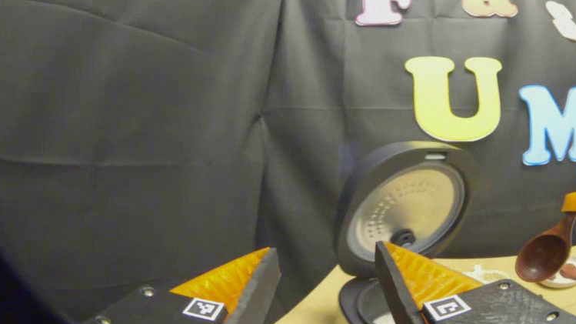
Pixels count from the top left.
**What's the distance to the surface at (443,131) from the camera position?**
around 71.7 cm

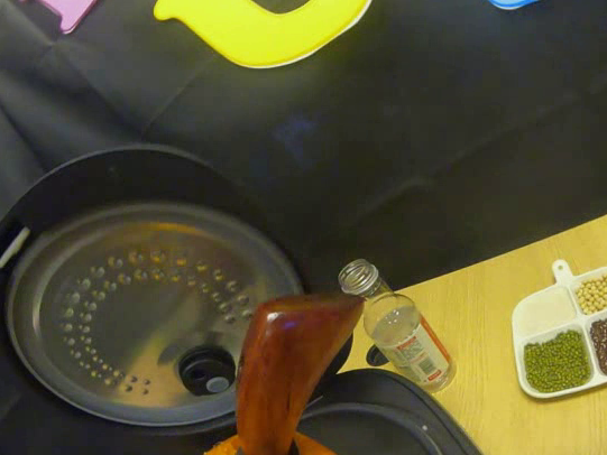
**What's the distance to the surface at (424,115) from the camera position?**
around 50.0 cm

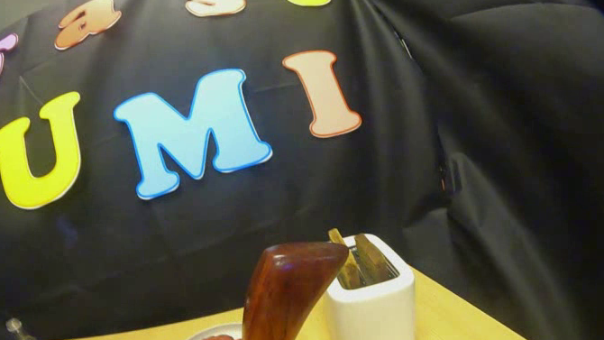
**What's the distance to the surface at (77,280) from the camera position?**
around 57.1 cm

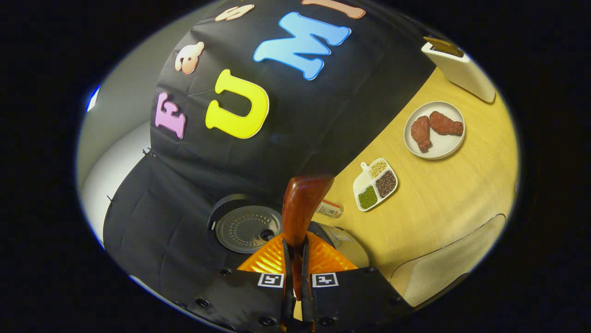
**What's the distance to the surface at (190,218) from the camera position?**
around 85.2 cm

